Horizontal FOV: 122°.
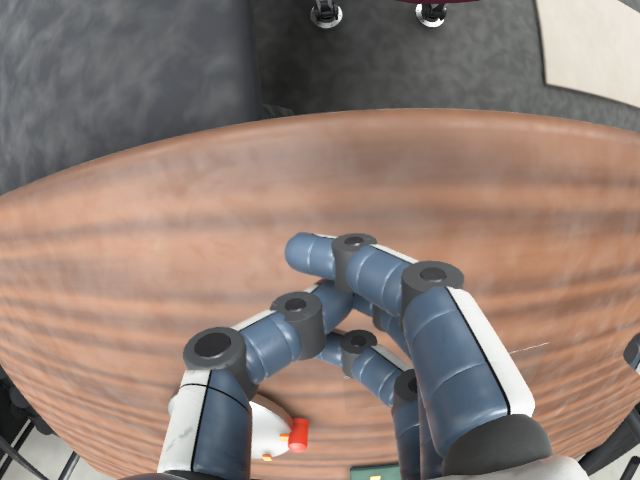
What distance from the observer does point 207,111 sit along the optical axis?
11.52 inches

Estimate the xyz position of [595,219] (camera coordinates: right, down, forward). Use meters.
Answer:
(0.264, -0.020, 0.201)

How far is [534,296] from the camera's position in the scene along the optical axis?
235 mm

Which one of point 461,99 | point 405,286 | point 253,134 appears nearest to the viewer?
point 405,286

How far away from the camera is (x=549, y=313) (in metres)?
0.24

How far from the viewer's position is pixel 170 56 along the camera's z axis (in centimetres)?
26.6

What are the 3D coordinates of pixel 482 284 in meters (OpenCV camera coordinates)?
(0.140, 0.038, 0.230)

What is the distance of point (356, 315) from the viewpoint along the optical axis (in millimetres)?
245

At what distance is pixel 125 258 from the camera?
231 mm

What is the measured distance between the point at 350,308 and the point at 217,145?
145 mm

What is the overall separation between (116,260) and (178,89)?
196mm

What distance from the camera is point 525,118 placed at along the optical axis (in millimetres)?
179

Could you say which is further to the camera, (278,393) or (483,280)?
(278,393)

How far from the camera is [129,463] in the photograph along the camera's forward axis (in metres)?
0.45

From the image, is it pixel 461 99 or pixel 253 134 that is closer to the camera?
pixel 253 134

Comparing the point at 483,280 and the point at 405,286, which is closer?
the point at 405,286

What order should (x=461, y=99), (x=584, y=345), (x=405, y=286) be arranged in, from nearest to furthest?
(x=405, y=286) → (x=584, y=345) → (x=461, y=99)

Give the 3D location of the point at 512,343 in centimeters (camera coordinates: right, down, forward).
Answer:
(20.4, 10.9, 25.9)

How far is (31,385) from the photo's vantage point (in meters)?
0.37

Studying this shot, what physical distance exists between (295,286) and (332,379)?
0.381 ft

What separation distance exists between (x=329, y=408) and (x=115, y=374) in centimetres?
28.1

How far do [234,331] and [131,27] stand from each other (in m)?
0.38

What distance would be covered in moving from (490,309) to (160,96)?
41.3 cm
